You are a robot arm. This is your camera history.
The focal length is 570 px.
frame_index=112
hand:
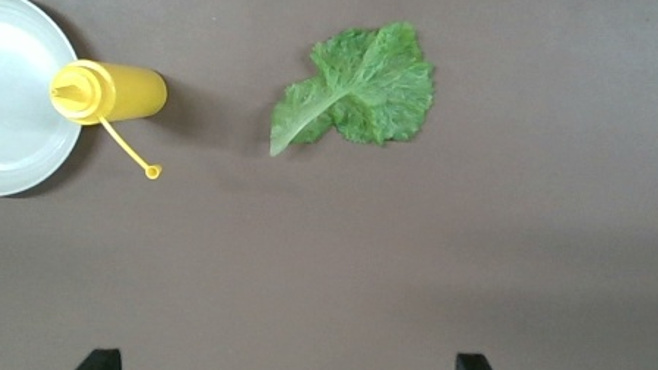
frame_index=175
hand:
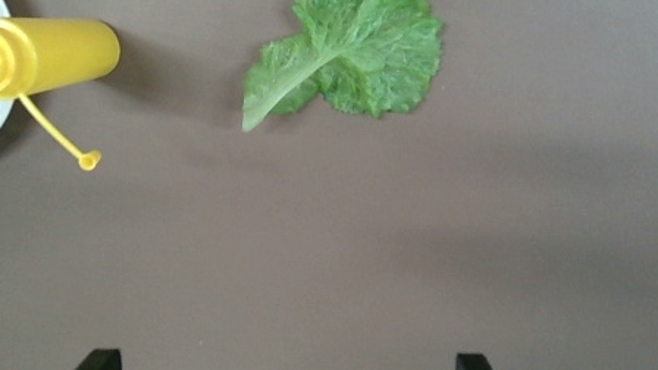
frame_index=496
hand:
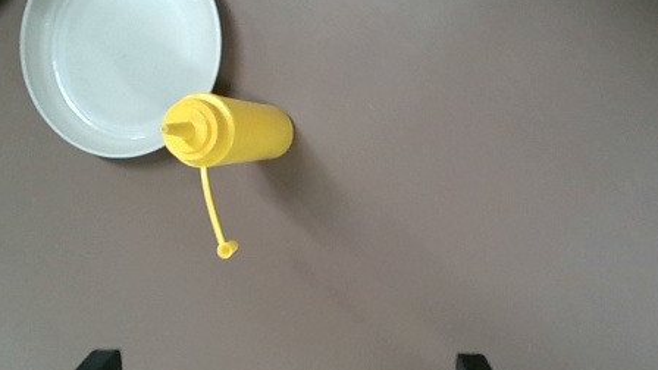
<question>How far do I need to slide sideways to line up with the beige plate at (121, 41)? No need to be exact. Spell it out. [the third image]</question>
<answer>left by eighteen centimetres</answer>
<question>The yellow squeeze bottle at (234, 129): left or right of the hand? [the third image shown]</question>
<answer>left</answer>
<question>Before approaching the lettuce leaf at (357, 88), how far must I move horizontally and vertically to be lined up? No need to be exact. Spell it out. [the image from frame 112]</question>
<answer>right by four centimetres, up by eight centimetres</answer>
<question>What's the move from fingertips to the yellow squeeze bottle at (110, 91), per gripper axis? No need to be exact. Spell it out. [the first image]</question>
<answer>left by fifteen centimetres, up by eight centimetres, forward by twenty-seven centimetres</answer>
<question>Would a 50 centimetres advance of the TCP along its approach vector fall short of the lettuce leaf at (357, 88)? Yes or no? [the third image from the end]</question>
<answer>no</answer>
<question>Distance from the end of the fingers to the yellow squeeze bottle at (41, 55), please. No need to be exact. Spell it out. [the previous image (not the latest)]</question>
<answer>twenty-six centimetres</answer>
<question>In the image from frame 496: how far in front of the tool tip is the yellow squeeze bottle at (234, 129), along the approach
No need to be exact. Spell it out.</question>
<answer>twenty-two centimetres</answer>
